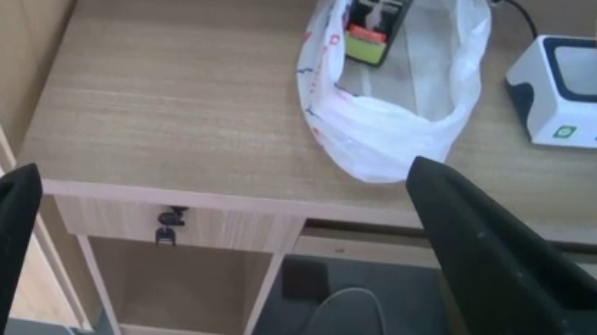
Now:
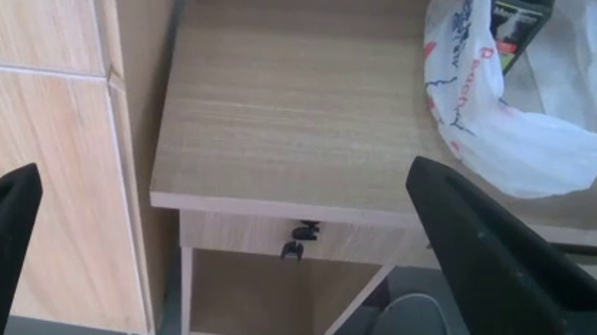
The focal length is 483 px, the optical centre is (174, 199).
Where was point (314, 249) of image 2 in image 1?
[191, 235]
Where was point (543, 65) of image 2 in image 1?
[421, 55]
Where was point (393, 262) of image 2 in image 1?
[279, 250]
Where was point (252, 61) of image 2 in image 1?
[137, 51]
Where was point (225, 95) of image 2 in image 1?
[103, 84]
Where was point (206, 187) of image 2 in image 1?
[67, 171]
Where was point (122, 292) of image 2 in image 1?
[41, 282]
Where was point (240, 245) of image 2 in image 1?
[121, 231]
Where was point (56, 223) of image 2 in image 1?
out of view
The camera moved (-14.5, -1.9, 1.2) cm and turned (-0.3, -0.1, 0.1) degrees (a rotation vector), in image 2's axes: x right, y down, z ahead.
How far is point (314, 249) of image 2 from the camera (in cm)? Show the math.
In image 1: (191, 235)
Lens distortion: small
Corrected for the turn = (191, 235) rotated by (0.3, 0.1, -0.1) degrees = (192, 232)
Disparity in x = 192 - 314 = -122 px
Pixels from centre = 192 - 174 = 18 px
Depth = (focal length × move right - pixels from centre × move ahead) / disparity = (483 × (-14.5) - 18 × 1.2) / (-122) = (-7003.5 - 21.6) / (-122) = -7025.1 / (-122) = 57.6 cm
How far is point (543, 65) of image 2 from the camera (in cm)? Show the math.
In image 1: (421, 55)
Lens distortion: small
Corrected for the turn = (421, 55) rotated by (0.3, 0.1, -0.1) degrees = (422, 52)
Disparity in x = 422 - 543 = -121 px
Pixels from centre = 422 - 174 = 248 px
Depth = (focal length × move right - pixels from centre × move ahead) / disparity = (483 × (-14.5) - 248 × 1.2) / (-121) = (-7003.5 - 297.6) / (-121) = -7301.1 / (-121) = 60.3 cm
